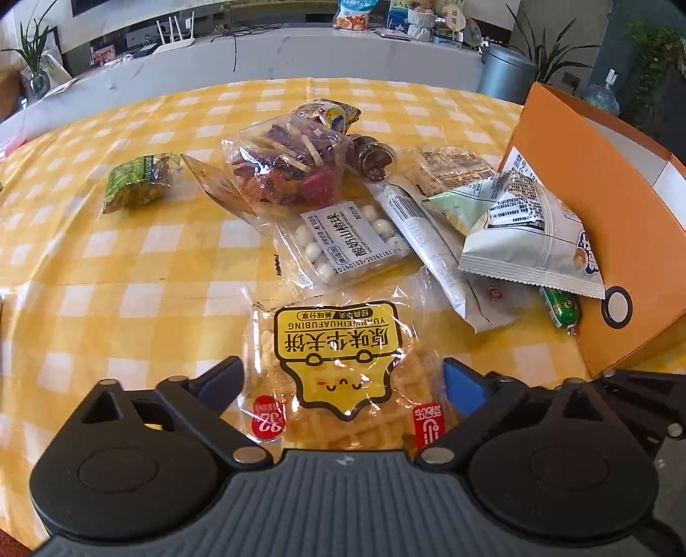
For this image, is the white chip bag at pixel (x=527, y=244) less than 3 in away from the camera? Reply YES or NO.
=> NO
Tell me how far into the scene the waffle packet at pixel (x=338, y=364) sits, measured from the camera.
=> approximately 14.1 cm
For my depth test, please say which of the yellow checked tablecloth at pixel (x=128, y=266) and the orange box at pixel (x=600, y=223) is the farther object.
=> the yellow checked tablecloth
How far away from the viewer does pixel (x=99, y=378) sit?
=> approximately 14.4 cm
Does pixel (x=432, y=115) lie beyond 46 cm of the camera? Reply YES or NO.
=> NO
